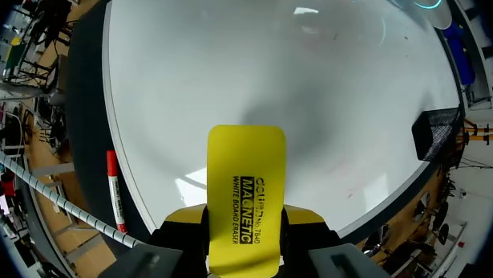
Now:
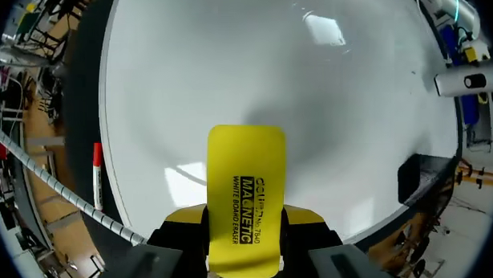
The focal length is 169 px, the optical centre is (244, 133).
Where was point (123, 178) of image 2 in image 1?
[140, 185]
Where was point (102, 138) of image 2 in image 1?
[115, 147]
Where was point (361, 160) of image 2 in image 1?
[369, 132]
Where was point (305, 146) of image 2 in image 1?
[315, 125]
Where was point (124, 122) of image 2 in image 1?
[136, 129]
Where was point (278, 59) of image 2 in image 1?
[277, 49]
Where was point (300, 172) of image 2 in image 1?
[314, 151]
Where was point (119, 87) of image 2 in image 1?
[125, 96]
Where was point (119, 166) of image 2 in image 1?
[135, 173]
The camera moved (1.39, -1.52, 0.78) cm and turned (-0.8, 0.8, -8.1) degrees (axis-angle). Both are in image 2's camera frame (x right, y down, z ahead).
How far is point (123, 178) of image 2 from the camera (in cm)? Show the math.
Match in image 1: (140, 185)
Lens distortion: too large to triangulate
Depth ~ 18.8 cm
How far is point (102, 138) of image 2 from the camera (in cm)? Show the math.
Match in image 1: (115, 147)
Lens distortion: too large to triangulate
Depth ~ 18.8 cm
